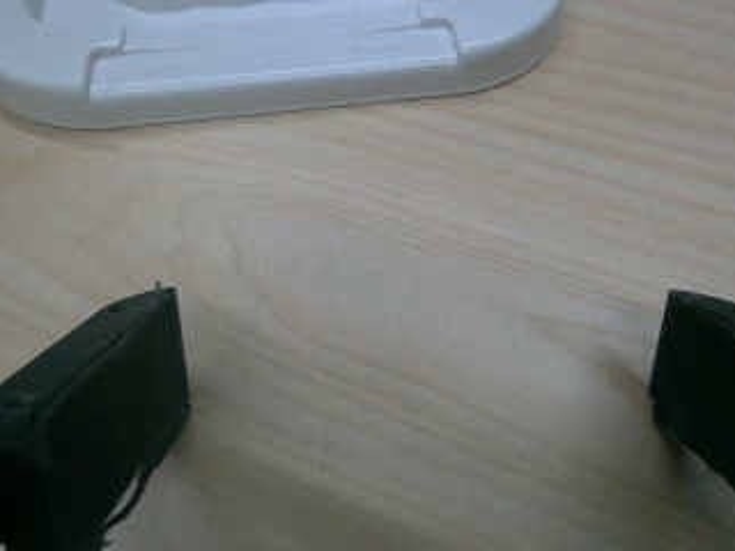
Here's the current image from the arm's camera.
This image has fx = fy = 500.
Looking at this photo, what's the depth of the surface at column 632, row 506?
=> 8.7 cm
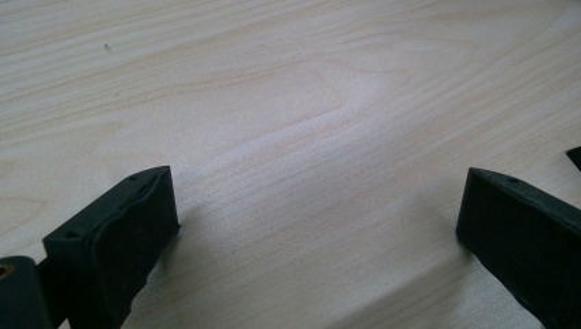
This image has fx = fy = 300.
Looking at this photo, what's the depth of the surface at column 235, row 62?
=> 13.1 cm
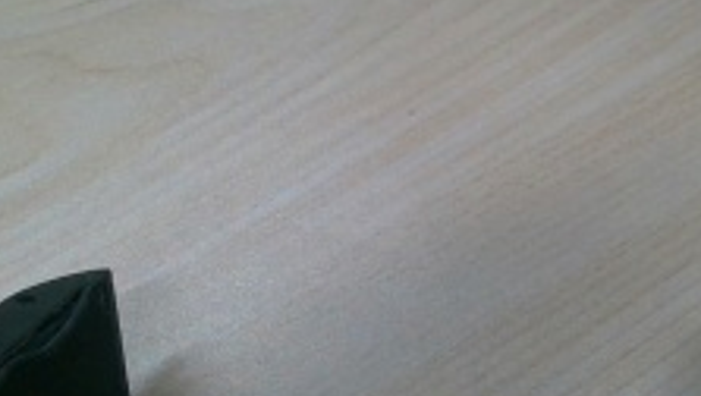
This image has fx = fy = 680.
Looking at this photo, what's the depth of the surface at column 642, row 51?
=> 12.6 cm
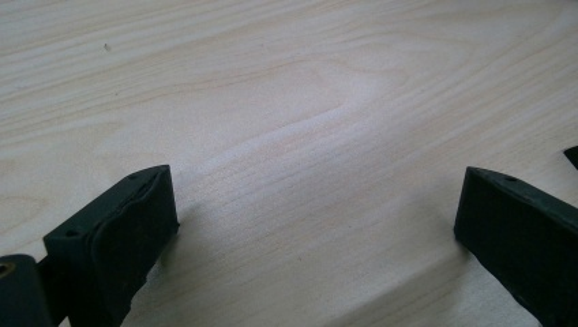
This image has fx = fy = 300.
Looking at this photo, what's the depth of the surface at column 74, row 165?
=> 11.0 cm
